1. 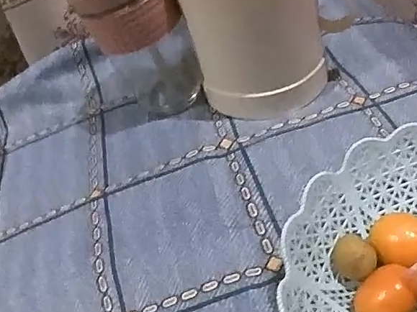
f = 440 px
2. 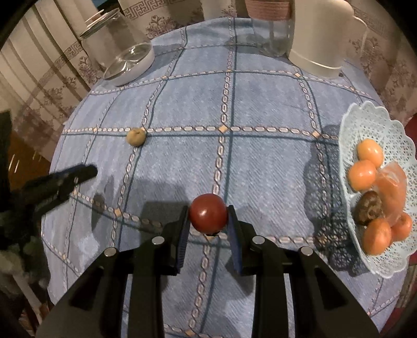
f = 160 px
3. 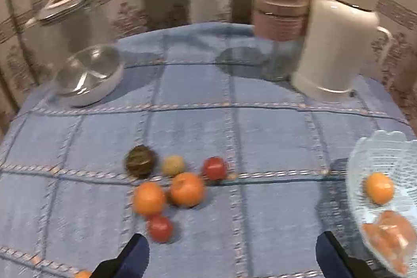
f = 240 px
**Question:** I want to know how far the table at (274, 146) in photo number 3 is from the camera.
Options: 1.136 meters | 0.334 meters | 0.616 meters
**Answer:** 0.334 meters

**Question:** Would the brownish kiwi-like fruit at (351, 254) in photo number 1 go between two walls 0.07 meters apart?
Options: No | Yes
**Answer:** Yes

